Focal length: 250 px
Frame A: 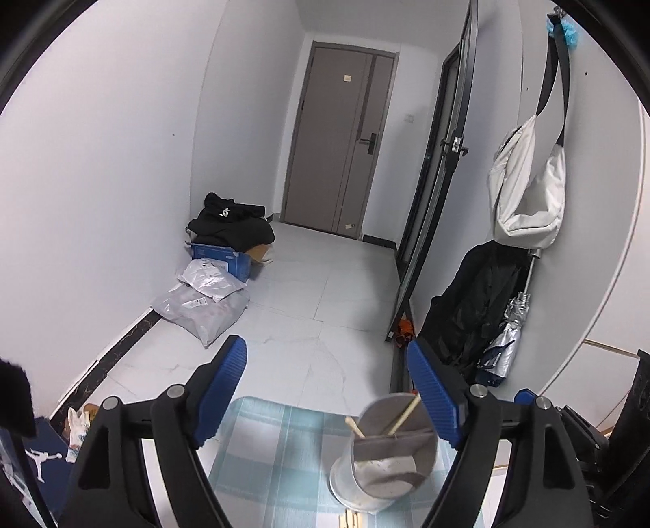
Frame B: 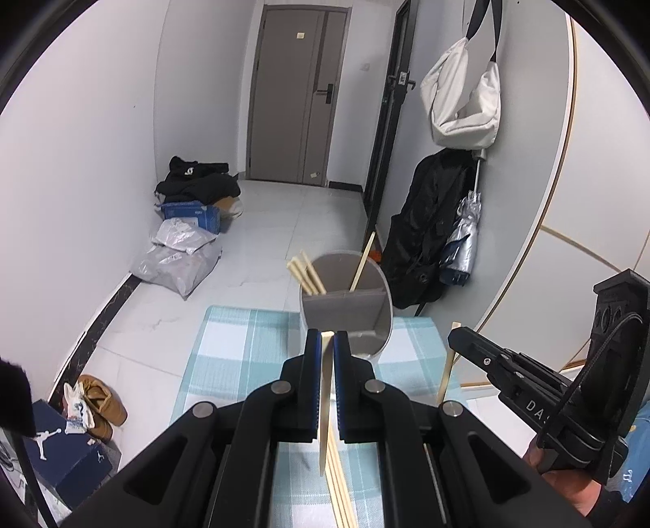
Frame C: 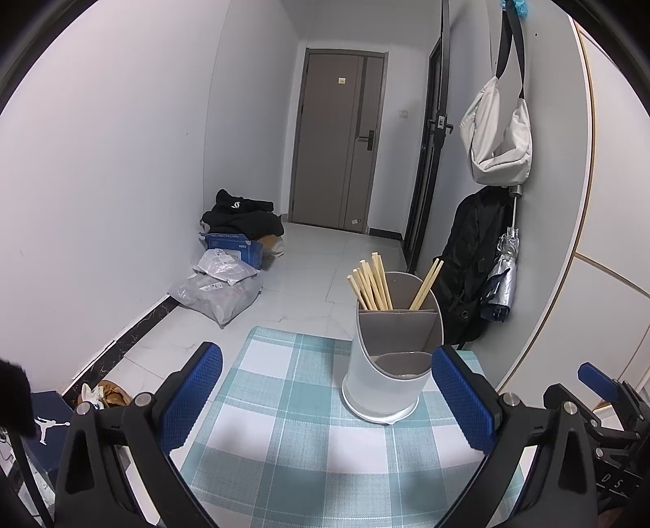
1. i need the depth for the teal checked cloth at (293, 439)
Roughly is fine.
0.26 m
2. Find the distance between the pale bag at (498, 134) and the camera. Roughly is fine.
0.44 m
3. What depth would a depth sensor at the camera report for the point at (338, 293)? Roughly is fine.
1.47 m
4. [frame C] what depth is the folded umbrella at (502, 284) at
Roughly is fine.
0.47 m
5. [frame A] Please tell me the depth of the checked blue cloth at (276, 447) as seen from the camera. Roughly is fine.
0.33 m
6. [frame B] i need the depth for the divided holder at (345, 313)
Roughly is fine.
0.31 m
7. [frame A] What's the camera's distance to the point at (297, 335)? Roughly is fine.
1.20 m
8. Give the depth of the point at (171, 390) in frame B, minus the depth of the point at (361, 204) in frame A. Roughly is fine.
-1.79 m
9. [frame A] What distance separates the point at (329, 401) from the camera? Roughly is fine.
0.89 m
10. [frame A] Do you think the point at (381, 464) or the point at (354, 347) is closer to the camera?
The point at (381, 464)
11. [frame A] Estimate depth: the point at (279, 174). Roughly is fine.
2.38 m
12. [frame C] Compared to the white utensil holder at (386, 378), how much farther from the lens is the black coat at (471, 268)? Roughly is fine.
0.29 m
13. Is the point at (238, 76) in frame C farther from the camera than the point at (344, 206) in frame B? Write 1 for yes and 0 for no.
0
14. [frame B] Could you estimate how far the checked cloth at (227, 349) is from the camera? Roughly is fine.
0.37 m
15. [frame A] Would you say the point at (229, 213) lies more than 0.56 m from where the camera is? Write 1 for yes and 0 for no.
1
